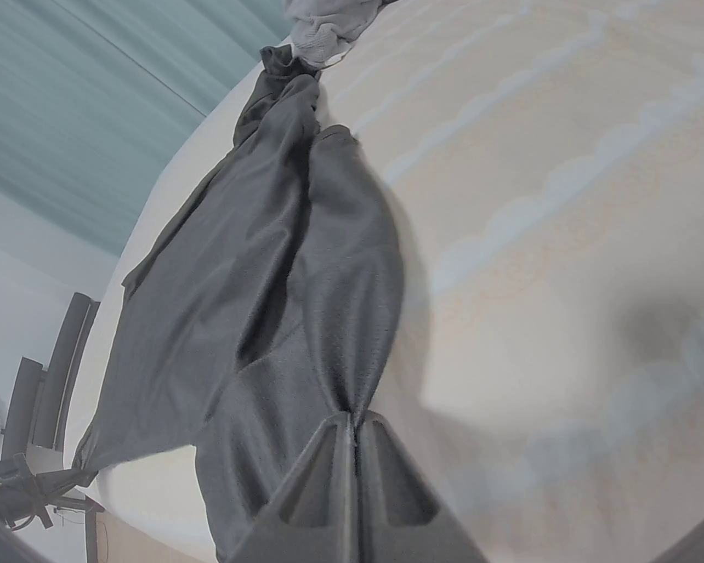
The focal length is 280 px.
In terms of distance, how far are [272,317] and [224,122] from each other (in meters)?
0.69

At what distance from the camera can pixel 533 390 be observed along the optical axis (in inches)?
3.03

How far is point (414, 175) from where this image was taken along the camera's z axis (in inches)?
5.82

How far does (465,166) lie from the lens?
0.420 ft

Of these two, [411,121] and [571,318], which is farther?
[411,121]

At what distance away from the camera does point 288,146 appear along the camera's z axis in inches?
8.27

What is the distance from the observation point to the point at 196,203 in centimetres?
37.3

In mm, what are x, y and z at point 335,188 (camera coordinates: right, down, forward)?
(-10, -54, 161)

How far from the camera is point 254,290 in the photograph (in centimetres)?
17.8

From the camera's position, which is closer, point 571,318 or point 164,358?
point 571,318

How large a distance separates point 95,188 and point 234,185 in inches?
88.49

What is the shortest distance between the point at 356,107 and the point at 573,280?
0.22 m

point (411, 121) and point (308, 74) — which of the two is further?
point (308, 74)

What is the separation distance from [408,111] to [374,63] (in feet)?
0.42

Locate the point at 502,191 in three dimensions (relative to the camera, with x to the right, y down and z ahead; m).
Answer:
(0.065, -0.038, 0.111)

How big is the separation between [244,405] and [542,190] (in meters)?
0.17

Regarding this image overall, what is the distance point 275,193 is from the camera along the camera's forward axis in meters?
0.20

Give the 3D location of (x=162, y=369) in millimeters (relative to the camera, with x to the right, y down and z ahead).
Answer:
(-173, 82, 224)

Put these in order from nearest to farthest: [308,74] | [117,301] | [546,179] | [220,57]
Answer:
[546,179] < [308,74] < [117,301] < [220,57]

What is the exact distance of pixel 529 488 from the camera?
65mm

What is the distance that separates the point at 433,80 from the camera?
0.17 meters

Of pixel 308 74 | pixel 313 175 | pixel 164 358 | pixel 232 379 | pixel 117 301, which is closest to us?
pixel 232 379

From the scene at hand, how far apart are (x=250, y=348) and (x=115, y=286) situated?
0.82 meters
